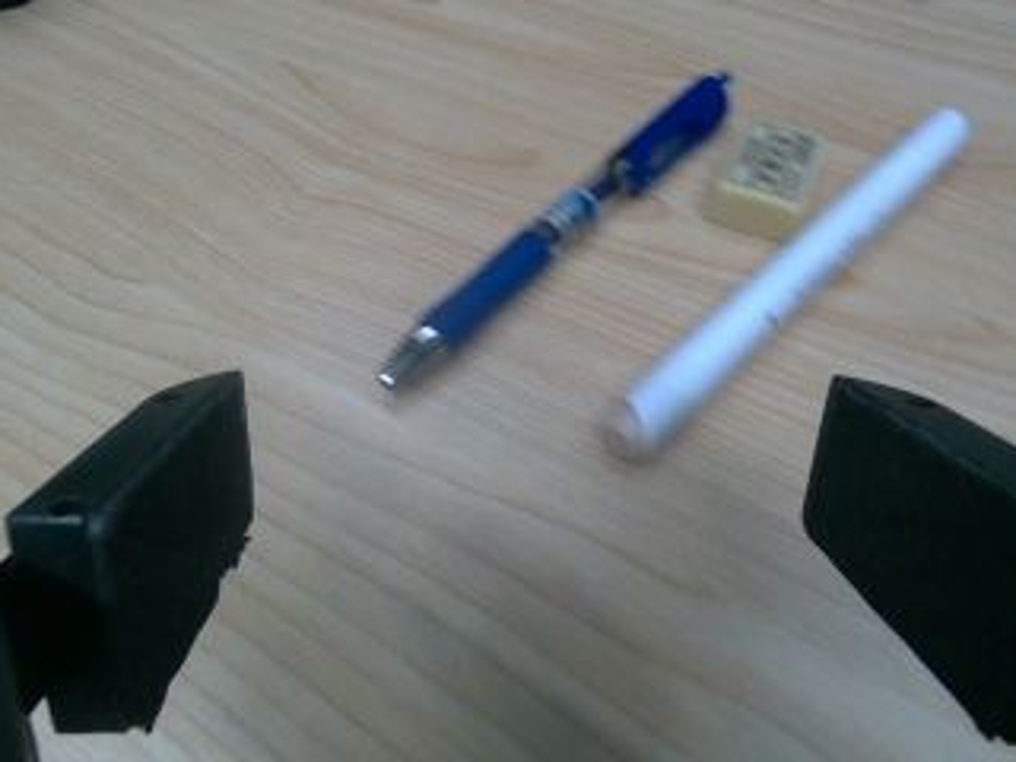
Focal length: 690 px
(1) Let me check the distance from the blue pen at pixel (x=687, y=122) to the white pen at pixel (x=681, y=382). Give it in centimetres. Don't use digits.
Solution: Nine centimetres.
(2) Does the small eraser measure less than 1 centimetre from side to side?
Solution: No.
